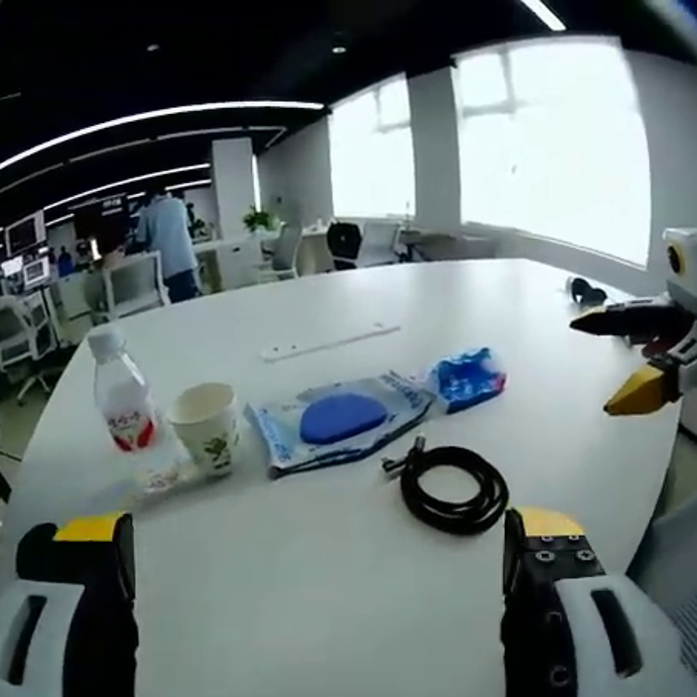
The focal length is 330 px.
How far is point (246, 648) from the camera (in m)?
0.17
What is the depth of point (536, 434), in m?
0.33
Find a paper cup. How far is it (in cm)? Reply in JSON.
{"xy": [213, 422], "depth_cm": 29.1}
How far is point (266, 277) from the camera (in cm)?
282.3
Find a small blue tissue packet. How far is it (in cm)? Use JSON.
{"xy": [470, 377], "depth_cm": 43.7}
